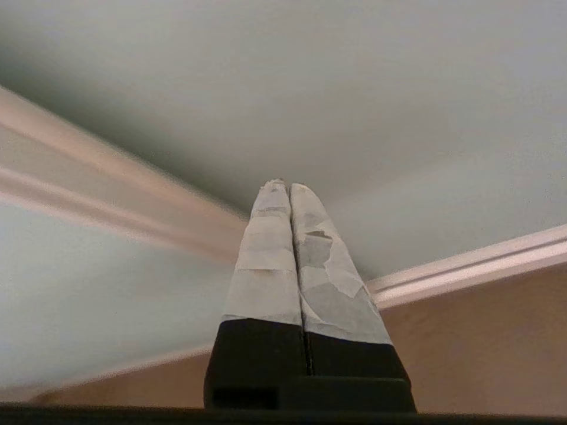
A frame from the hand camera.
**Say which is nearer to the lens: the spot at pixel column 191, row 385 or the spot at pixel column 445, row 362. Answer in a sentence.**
Measured from the camera, the closer of the spot at pixel column 191, row 385 and the spot at pixel column 445, row 362 is the spot at pixel column 445, row 362.

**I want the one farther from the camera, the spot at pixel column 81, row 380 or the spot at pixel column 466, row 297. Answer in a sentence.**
In this photo, of the spot at pixel column 81, row 380 and the spot at pixel column 466, row 297, the more distant one is the spot at pixel column 81, row 380.

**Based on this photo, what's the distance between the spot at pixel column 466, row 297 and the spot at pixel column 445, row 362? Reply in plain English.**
Straight-line distance, the spot at pixel column 466, row 297 to the spot at pixel column 445, row 362: 131 mm.

